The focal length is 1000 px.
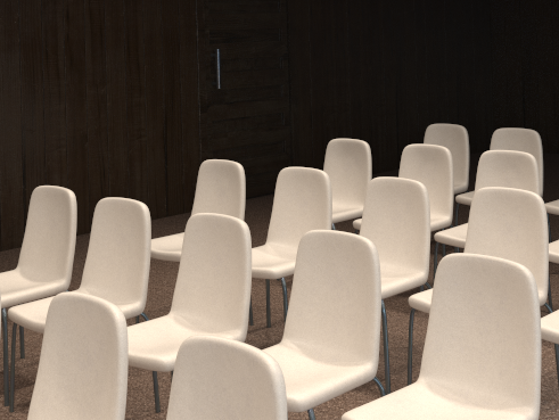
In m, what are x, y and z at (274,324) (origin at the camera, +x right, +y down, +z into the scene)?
(-0.03, 0.63, 5.85)

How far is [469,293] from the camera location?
138 inches

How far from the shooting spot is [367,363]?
12.2 ft

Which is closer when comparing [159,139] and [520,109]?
[159,139]

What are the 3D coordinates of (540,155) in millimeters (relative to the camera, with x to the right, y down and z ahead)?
(1804, -389, 7117)

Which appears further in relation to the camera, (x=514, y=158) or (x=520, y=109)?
(x=520, y=109)

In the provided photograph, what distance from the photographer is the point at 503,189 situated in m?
4.75

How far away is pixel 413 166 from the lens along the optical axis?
21.3 feet

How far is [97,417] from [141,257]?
161cm

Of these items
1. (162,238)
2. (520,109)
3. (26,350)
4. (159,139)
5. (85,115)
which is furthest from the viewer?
(520,109)

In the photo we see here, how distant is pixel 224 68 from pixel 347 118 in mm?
1920

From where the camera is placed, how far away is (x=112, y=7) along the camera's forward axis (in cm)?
828

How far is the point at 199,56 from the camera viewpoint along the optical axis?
9099 millimetres

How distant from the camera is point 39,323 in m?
4.31

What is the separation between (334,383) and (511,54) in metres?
9.96

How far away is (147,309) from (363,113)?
5414mm

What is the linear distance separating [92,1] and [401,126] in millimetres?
4629

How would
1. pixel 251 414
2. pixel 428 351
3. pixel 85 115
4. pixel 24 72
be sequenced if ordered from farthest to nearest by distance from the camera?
pixel 85 115, pixel 24 72, pixel 428 351, pixel 251 414

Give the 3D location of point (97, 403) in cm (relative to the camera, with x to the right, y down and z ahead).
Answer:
(-52, 54, 299)

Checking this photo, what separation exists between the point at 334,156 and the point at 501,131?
4.25 feet

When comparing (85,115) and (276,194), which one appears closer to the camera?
(276,194)

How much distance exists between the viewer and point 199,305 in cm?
430

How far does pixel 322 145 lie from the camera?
34.7 feet
